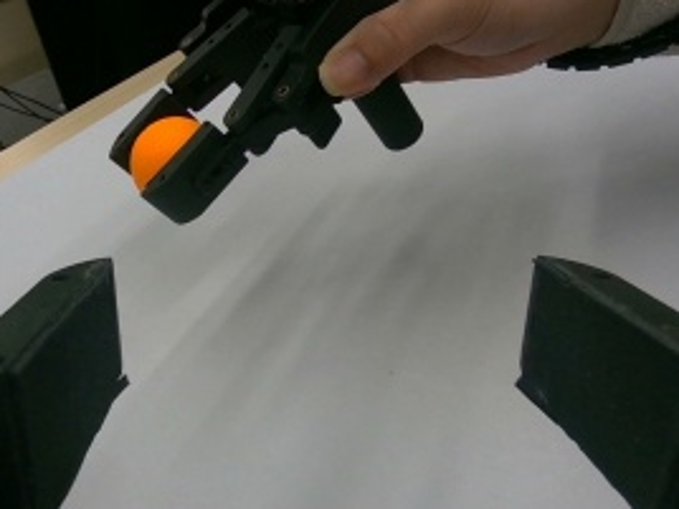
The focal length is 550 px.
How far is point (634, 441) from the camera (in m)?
0.073
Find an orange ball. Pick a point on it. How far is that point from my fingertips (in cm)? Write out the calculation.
Where the fingertips would meet: pixel (323, 285), depth ≈ 11.4 cm
Orange ball: pixel (165, 135), depth ≈ 22.9 cm
Ahead = object depth − fingertip depth = 22.9 − 11.4 = 11.5 cm
Right of the fingertips ≈ -5.6 cm
Down from the fingertips ≈ -5.5 cm
Distance = √(ahead² + right² + down²) = √(11.5² + (-5.6)² + (-5.5)²) = 13.9 cm
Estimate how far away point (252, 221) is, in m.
0.367
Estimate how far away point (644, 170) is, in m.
0.362
